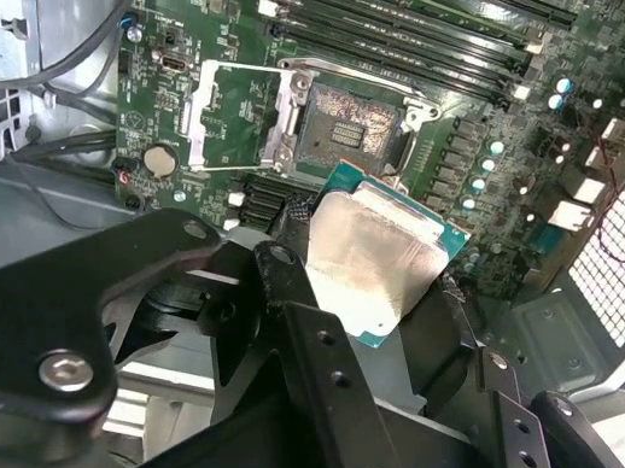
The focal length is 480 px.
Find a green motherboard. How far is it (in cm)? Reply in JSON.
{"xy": [462, 101], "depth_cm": 29.0}
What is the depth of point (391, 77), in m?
0.282
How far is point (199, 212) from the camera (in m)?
0.339
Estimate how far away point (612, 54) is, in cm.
27.3
